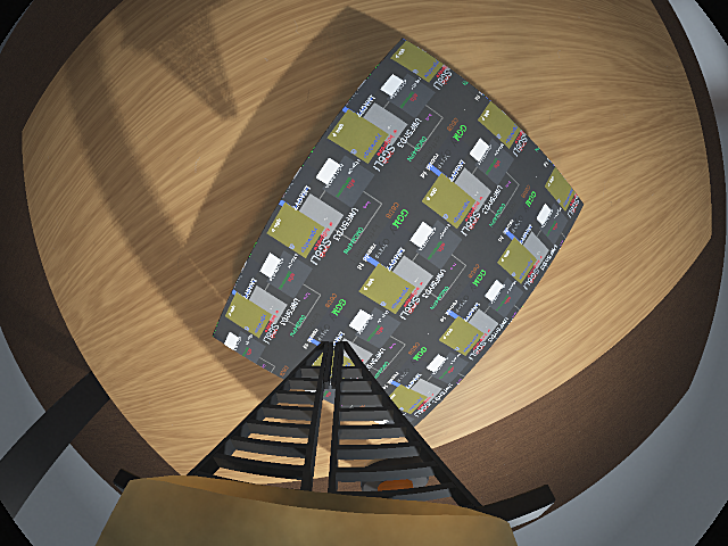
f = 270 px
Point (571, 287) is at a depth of 224 mm.
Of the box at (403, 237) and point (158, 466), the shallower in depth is the box at (403, 237).
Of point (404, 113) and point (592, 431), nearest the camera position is point (404, 113).
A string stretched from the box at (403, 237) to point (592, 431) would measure 2672 mm.
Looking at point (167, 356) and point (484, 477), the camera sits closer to point (167, 356).
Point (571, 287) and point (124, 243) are 463 mm apart.
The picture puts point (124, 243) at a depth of 190 mm.
